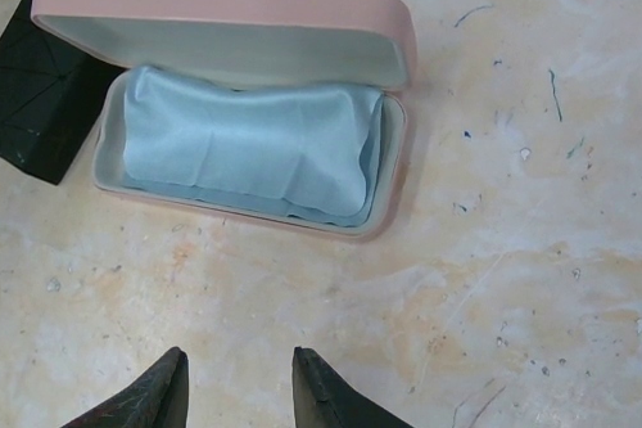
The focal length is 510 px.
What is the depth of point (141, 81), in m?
0.260
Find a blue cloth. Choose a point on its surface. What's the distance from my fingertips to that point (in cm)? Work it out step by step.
Where the fingertips would meet: at (242, 356), depth ~ 14.9 cm
Blue cloth: at (294, 152), depth ~ 25.0 cm
Forward = object depth - fingertip depth = 25.0 - 14.9 = 10.1 cm
Right of the fingertips ~ 2.3 cm
Down from the fingertips ~ -8.8 cm
Distance = sqrt(forward**2 + right**2 + down**2) = sqrt(10.1**2 + 2.3**2 + (-8.8)**2) = 13.6 cm
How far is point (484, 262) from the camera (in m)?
0.220
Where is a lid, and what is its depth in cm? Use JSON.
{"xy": [225, 34], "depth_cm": 19.0}
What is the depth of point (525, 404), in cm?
20.9
